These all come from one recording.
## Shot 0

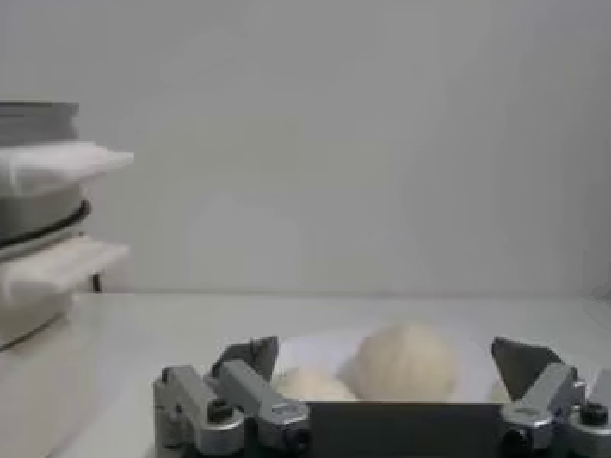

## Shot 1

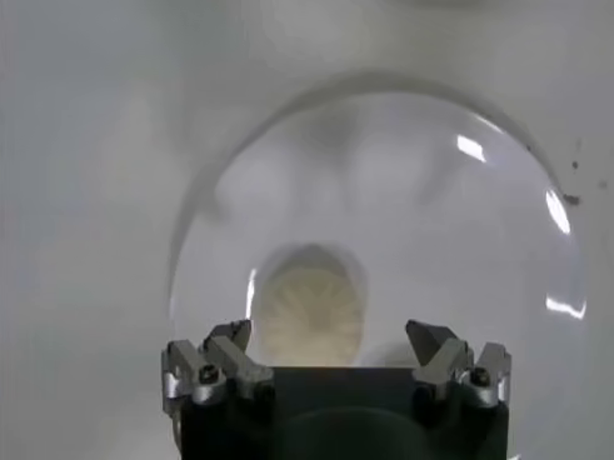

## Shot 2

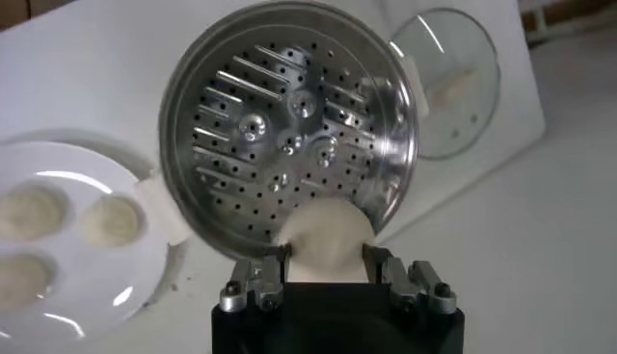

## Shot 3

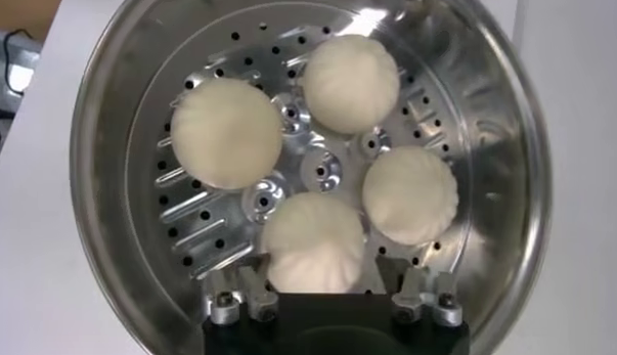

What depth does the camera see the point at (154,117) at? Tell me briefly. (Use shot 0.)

61.1 centimetres, roughly.

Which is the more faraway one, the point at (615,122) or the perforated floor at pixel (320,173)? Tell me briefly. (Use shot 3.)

The point at (615,122) is further away.

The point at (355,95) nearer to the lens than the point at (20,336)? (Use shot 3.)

yes

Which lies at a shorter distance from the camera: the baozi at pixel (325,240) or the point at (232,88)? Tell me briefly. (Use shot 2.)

The baozi at pixel (325,240) is nearer the lens.

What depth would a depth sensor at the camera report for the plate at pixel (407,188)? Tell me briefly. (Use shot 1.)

31.1 centimetres.

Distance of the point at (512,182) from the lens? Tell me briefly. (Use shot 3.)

Maybe 25.9 centimetres.

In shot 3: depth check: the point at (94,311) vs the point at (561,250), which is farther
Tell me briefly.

I think the point at (561,250).

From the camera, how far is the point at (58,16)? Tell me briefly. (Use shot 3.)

Somewhere near 37.8 centimetres.

